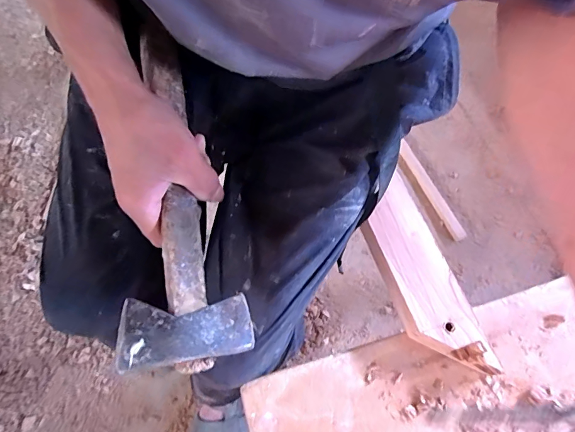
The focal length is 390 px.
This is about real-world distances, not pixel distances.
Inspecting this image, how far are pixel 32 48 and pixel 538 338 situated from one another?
1.669 meters

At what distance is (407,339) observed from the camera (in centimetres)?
41.0

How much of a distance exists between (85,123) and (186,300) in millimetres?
221

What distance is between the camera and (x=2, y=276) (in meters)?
0.937

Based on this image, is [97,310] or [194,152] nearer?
[194,152]

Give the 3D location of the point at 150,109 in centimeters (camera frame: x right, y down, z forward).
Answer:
(-10.2, -7.9, 28.8)

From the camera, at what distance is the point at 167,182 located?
31.0 centimetres

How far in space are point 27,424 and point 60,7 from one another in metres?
0.861

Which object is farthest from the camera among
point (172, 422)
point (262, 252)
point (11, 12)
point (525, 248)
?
point (11, 12)

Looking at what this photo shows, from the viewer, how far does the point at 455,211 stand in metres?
1.032

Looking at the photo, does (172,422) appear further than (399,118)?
Yes

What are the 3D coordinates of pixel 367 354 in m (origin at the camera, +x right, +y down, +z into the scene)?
(0.083, 0.143, 0.401)

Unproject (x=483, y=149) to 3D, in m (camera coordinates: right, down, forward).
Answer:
(0.576, -0.195, 1.137)

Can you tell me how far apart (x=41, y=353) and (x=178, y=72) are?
0.786 meters

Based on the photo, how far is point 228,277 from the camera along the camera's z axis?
371 mm

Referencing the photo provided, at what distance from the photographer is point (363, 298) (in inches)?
36.09

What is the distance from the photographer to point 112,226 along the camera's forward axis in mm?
384

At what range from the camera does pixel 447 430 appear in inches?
14.47

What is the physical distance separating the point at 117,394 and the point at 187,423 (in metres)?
0.163

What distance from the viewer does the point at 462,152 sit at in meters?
1.129

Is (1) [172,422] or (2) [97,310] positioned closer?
(2) [97,310]

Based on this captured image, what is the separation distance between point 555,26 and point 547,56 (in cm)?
2.1

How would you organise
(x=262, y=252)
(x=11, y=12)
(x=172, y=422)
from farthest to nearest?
(x=11, y=12) > (x=172, y=422) > (x=262, y=252)
